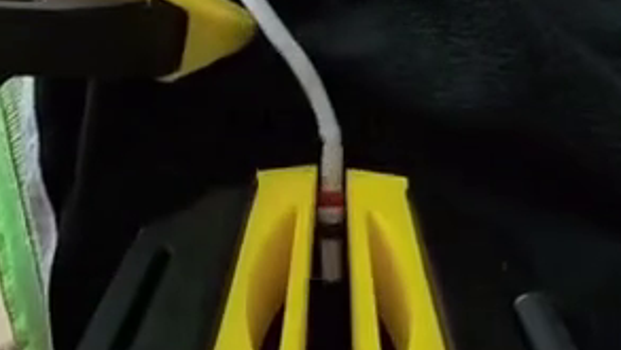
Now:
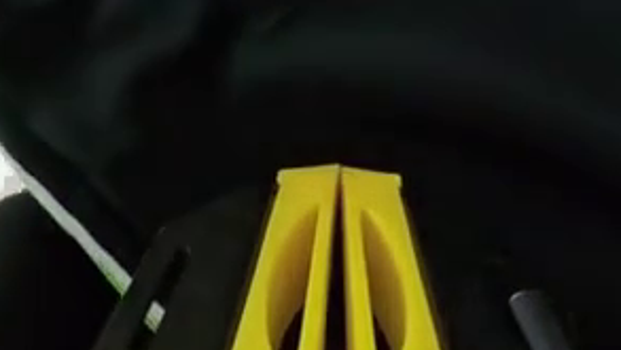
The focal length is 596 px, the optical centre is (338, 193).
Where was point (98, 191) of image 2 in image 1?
out of view
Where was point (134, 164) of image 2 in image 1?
out of view
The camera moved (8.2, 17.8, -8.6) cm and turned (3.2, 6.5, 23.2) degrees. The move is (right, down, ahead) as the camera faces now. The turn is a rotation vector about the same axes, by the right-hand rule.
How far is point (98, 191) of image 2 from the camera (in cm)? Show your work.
In image 1: out of view, so can't triangulate
Estimated depth ~ 25.1 cm
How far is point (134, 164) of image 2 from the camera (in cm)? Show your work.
In image 1: out of view, so can't triangulate
Estimated depth ~ 24.8 cm
